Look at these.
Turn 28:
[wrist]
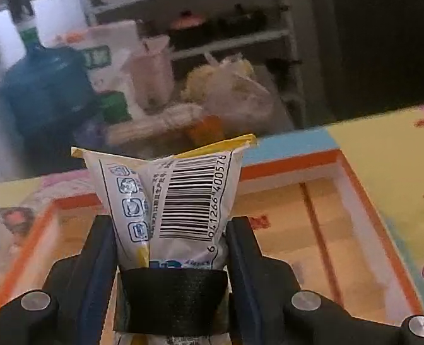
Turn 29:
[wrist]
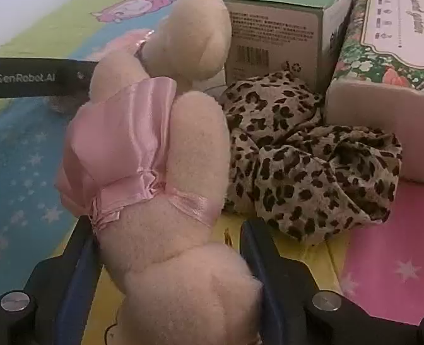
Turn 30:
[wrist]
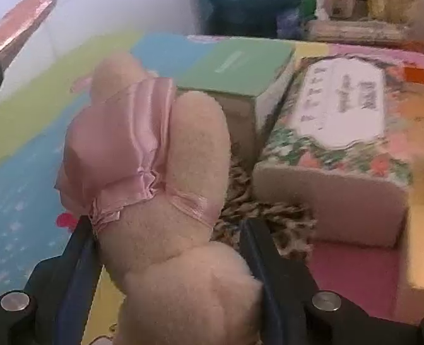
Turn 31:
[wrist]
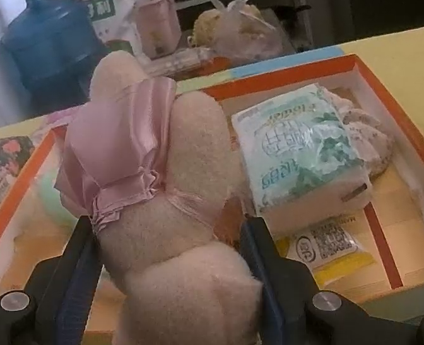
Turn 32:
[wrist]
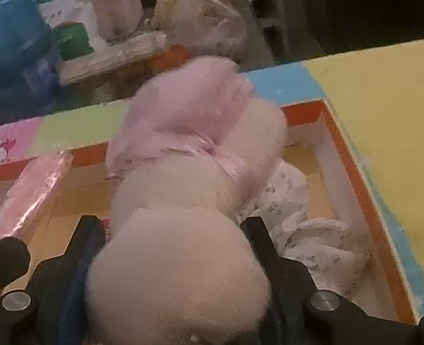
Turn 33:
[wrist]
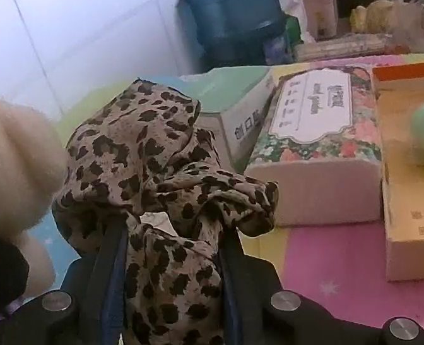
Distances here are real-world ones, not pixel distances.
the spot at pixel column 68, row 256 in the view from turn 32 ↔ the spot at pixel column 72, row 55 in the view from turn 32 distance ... 1.13 m
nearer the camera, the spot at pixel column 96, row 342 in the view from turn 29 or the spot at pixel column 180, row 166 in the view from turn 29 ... the spot at pixel column 180, row 166 in the view from turn 29
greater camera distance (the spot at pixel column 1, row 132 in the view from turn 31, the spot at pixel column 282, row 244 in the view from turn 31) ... the spot at pixel column 1, row 132 in the view from turn 31
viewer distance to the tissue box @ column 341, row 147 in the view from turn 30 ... 0.19 m
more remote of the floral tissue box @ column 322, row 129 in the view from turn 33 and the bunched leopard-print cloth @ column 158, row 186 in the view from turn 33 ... the floral tissue box
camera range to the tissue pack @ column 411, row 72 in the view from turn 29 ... 0.15 m
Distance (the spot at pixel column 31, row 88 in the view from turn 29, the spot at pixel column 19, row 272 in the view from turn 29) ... 0.09 m
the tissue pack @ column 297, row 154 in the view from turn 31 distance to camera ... 0.17 m
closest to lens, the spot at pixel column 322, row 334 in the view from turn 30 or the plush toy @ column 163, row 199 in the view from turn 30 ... the spot at pixel column 322, row 334 in the view from turn 30
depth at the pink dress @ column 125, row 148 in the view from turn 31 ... 0.10 m
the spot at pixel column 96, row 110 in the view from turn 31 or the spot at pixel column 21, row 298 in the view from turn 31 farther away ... the spot at pixel column 96, row 110 in the view from turn 31
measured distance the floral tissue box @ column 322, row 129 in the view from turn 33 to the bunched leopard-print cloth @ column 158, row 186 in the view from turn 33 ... 0.15 m
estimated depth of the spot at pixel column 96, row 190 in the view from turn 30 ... 0.10 m
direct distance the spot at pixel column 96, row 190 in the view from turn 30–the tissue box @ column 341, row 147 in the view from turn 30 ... 0.14 m
